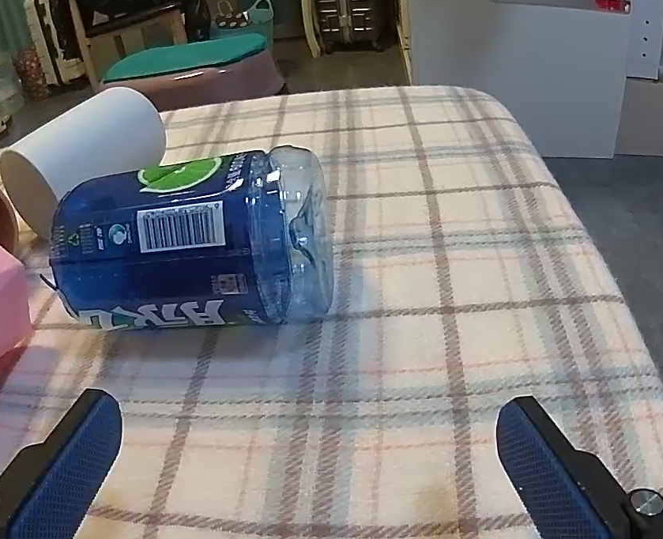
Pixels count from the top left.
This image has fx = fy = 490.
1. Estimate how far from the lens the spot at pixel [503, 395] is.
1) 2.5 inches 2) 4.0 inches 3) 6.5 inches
3
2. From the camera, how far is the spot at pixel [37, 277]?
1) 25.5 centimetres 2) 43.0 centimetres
1
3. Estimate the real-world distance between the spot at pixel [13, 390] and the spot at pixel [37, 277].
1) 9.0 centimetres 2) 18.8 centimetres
1
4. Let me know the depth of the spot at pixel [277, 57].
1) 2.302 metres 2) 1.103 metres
1
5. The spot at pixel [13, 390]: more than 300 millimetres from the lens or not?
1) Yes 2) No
2
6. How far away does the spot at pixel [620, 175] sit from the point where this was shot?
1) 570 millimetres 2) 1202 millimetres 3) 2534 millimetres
2
